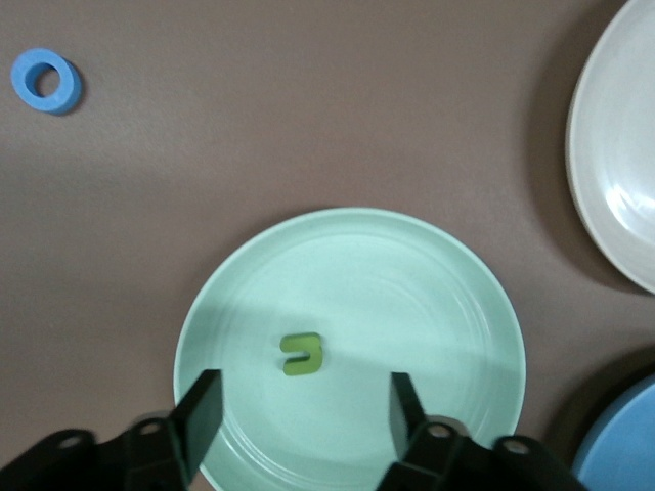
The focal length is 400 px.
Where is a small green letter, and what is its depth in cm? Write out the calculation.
Location: (315, 354)
Endpoints: (299, 333), (304, 375)
Span in the image = sqrt((304 - 299)^2 + (375 - 333)^2) = 42 px
True span: about 2.5 cm
Distance = focal length * true span / span in the image = 400 * 2.5 / 42 = 23.8 cm
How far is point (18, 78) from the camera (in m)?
0.214
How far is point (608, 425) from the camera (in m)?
0.232
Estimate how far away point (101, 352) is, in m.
0.239
